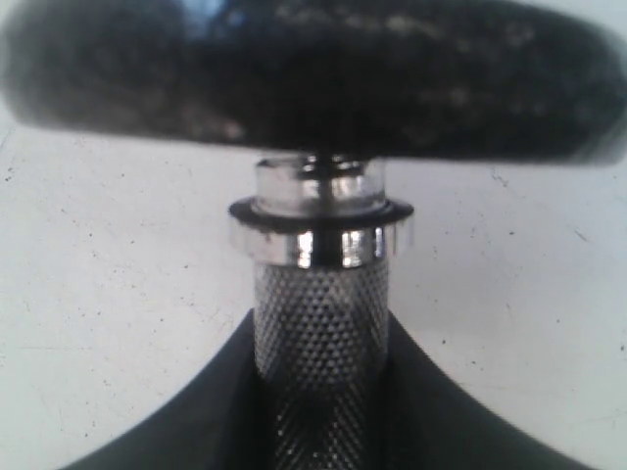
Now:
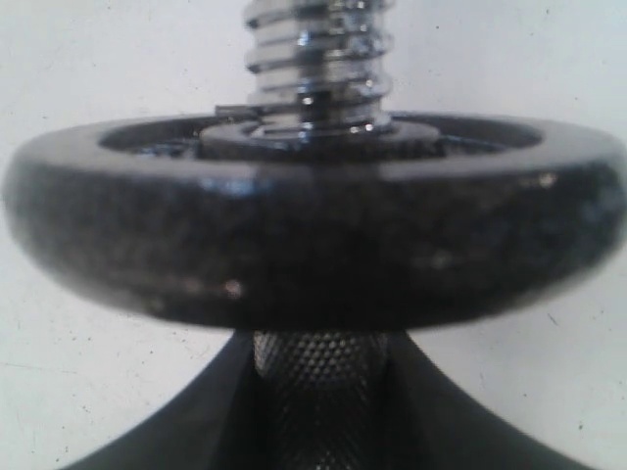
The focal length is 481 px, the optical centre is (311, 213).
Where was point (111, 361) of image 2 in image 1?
[123, 333]
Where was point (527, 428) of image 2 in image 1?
[563, 356]
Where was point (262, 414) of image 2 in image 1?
on the gripper
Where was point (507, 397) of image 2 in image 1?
[539, 325]
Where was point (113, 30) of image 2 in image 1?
out of view
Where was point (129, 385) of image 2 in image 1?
[145, 354]
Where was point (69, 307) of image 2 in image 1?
[73, 284]
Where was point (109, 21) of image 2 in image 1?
out of view
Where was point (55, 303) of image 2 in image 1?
[59, 281]
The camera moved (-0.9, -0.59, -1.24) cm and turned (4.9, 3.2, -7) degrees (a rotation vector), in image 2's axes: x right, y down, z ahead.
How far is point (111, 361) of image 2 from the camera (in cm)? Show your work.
Match in image 1: (123, 333)
Lens distortion: small
With the camera's turn undone = (123, 333) rotated by (-4.9, -3.2, 7) degrees = (70, 354)
Disparity in x = 70 - 111 = -41 px
Pixels from centre = 70 - 311 = -241 px
Depth = (focal length × move right - pixels from centre × move ahead) / disparity = (481 × (-0.9) - (-241) × (-1.24)) / (-41) = (-432.9 - 298.84) / (-41) = -731.74 / (-41) = 17.8 cm
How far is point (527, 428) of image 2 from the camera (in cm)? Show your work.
Match in image 1: (563, 356)
Lens distortion: small
With the camera's turn undone = (563, 356) rotated by (-4.9, -3.2, 7) degrees = (515, 426)
Disparity in x = 515 - 527 = -12 px
Pixels from centre = 515 - 311 = 204 px
Depth = (focal length × move right - pixels from centre × move ahead) / disparity = (481 × (-0.9) - 204 × (-1.24)) / (-12) = (-432.9 - (-252.96)) / (-12) = -179.94 / (-12) = 15.0 cm
